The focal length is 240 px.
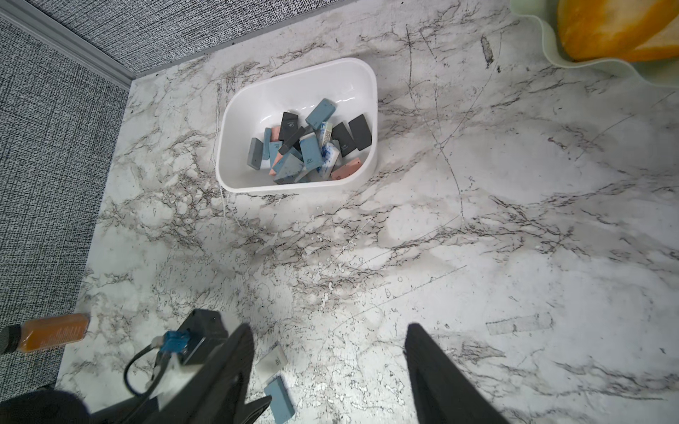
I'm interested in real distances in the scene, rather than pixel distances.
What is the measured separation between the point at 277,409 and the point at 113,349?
381mm

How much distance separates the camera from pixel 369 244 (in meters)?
0.320

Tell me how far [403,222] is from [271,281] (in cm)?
21.2

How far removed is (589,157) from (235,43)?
625 millimetres

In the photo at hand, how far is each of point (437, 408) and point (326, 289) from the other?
262mm

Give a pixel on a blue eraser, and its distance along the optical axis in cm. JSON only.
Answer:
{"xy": [279, 399], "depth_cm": 30.9}

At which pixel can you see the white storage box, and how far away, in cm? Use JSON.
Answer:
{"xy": [293, 84], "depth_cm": 36.2}

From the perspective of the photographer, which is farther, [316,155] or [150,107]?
[150,107]

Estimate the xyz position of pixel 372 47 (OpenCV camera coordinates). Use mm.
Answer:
(68, -240, 386)

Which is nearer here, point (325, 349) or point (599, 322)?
point (599, 322)

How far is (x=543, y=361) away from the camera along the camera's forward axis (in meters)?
0.233

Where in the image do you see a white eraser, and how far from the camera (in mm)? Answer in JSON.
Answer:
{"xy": [271, 360], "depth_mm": 331}

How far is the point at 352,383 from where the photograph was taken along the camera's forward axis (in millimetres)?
291

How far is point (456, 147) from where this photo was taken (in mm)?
305

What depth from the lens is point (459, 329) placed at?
263 millimetres

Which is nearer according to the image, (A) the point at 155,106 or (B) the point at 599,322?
(B) the point at 599,322

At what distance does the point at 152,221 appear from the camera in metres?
0.497

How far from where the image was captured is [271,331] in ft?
1.131

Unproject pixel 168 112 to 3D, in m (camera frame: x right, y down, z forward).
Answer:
(-0.384, -0.205, 0.562)

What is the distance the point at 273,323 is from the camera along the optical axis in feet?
1.135
